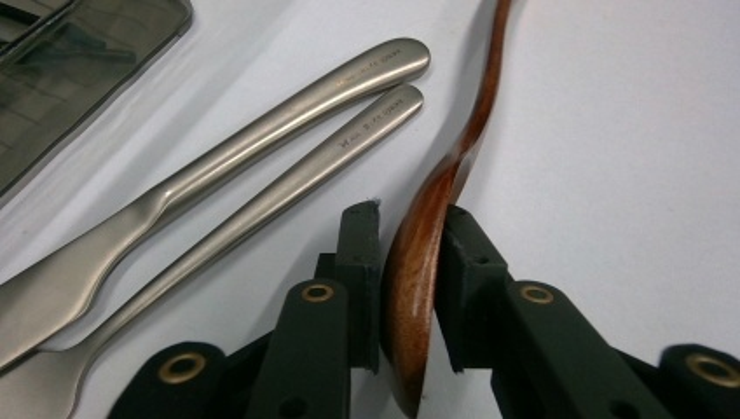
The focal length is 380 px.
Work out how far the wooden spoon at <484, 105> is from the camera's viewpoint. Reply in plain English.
Depth: 13.5 centimeters.
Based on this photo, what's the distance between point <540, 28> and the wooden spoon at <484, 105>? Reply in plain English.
Around 5.7 centimeters, point to point.
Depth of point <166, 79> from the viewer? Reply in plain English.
13.9 centimeters from the camera.
